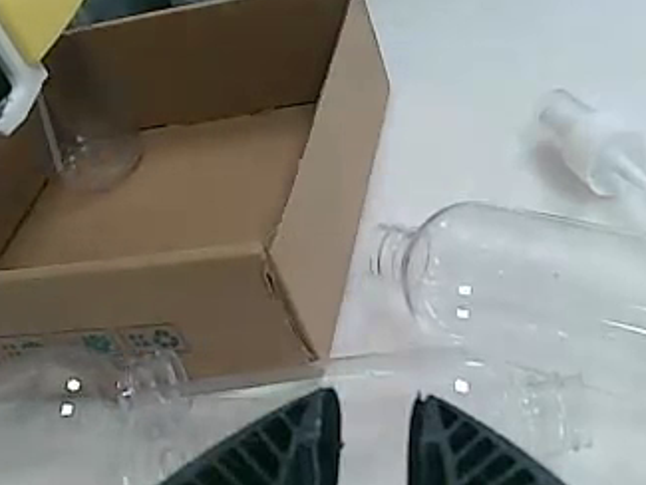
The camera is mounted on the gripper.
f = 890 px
Pixel [334, 265] sits 30.0 cm from the camera.
Relative to the camera, pixel [167, 60] sits at a depth of 40.4 cm.
Of the pair pixel [513, 253] and pixel [173, 100], the one farther out is pixel [173, 100].
Pixel [432, 94] sits 39.1 cm from the camera.
Pixel [368, 112] appears at a camera distance of 36.3 cm.
The distance between the lens and pixel [410, 20] is 44.7 cm.
Measured in 3D, the distance from pixel [167, 60] to pixel [410, 20] is 12.3 cm.
